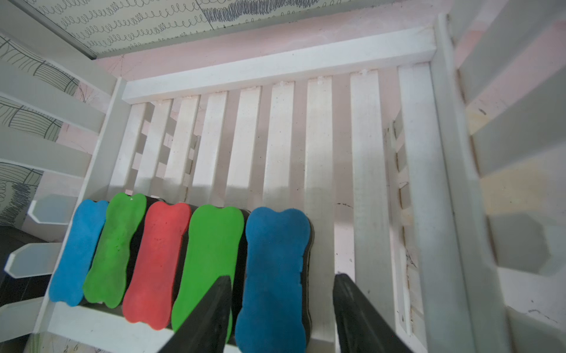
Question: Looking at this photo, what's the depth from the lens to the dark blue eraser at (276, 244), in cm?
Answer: 11 cm

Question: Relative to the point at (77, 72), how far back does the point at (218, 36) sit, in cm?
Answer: 23 cm

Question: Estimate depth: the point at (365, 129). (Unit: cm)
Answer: 14 cm

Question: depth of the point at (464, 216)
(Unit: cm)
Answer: 10 cm

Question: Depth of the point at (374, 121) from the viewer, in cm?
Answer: 13 cm

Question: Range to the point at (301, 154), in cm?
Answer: 15 cm

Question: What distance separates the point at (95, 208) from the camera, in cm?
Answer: 16 cm

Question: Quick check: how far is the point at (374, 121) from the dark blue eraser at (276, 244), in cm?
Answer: 10 cm

